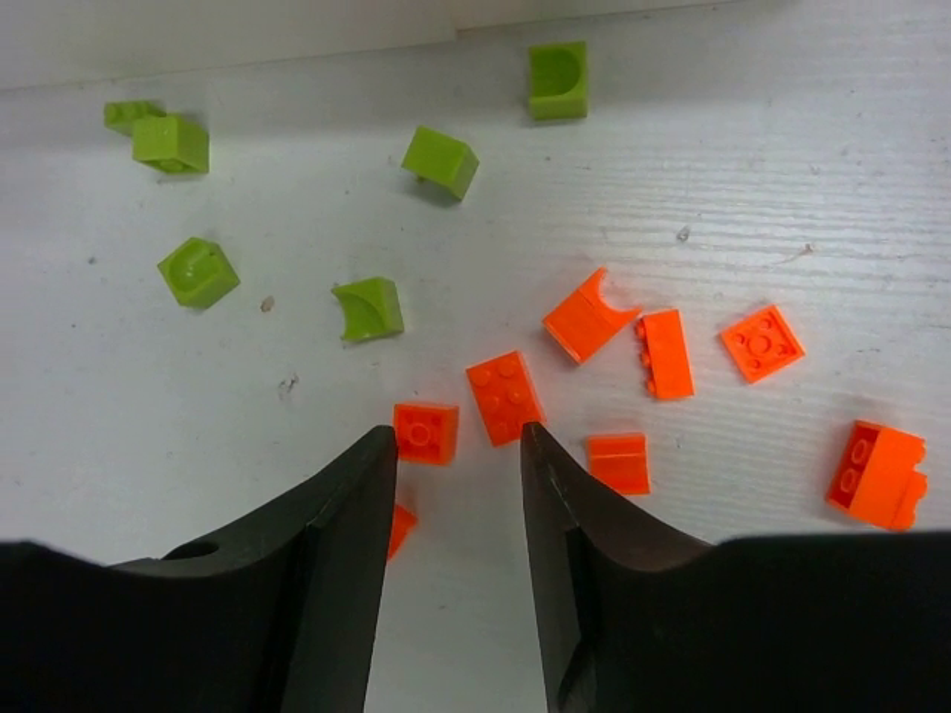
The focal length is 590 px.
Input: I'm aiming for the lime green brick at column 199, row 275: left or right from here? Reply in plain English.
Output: Aligning the TCP with the lime green brick at column 199, row 275 requires a shift to the left.
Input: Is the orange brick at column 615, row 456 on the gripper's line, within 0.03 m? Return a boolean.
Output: False
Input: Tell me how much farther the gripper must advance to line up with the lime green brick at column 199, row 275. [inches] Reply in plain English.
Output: Moving straight along its axis, the tool tip reaches the level of the lime green brick at column 199, row 275 after 2.3 in.
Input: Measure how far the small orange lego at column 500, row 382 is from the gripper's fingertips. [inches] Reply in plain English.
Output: The gap from the gripper tips to the small orange lego at column 500, row 382 is around 1.0 in.
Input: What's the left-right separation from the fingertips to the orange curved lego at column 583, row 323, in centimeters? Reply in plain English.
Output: The lateral move that lines the hand up with the orange curved lego at column 583, row 323 is 3.3 cm right.
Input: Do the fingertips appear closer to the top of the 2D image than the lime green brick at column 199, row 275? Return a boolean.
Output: False.
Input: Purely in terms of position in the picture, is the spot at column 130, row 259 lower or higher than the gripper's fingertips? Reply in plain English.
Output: In the picture, the spot at column 130, row 259 appears higher than the gripper's fingertips.
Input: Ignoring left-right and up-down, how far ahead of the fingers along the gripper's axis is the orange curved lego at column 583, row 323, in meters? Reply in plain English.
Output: The orange curved lego at column 583, row 323 lies ahead of the gripper tips, along the gripper axis, by 0.026 m.
